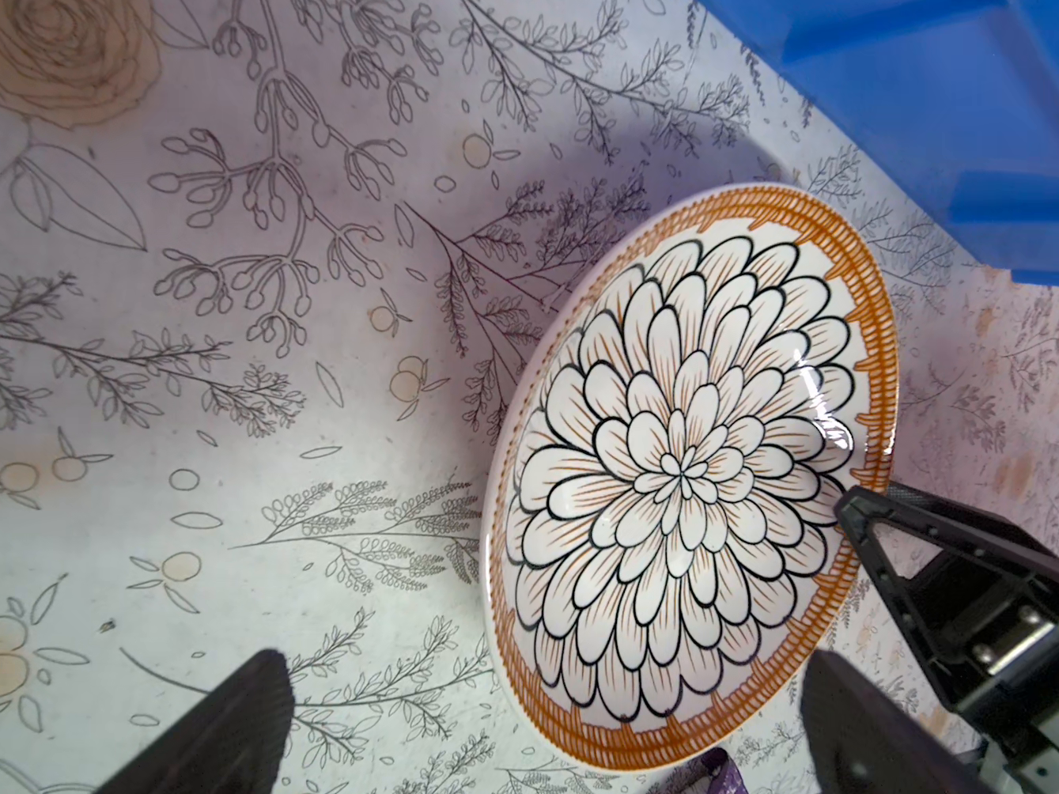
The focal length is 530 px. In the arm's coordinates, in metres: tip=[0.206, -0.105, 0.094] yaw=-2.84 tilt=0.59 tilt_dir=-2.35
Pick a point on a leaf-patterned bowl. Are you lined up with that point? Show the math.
Leaf-patterned bowl: at (706, 406)
Going straight down, the gripper lands at: (402, 495)
Offset right in the image ≈ 0.119 m
Offset up in the image ≈ 0.013 m
Image right, in the arm's axes = (cos(yaw), sin(yaw)) = (cos(-2.84), sin(-2.84)) = (-0.955, -0.297)
Image up, in the arm's axes = (-sin(yaw), cos(yaw)) = (0.297, -0.955)
Move = offset right * image right + offset up * image up = 0.119 * (-0.955, -0.297) + 0.013 * (0.297, -0.955) = (-0.110, -0.048) m
New position = tip + move = (0.206, -0.105) + (-0.110, -0.048) = (0.096, -0.153) m
Length of the move = sqrt((-0.110)^2 + (-0.048)^2) = 0.120 m
Lined up (within 0.02 m)? 0.120 >= 0.02, so no
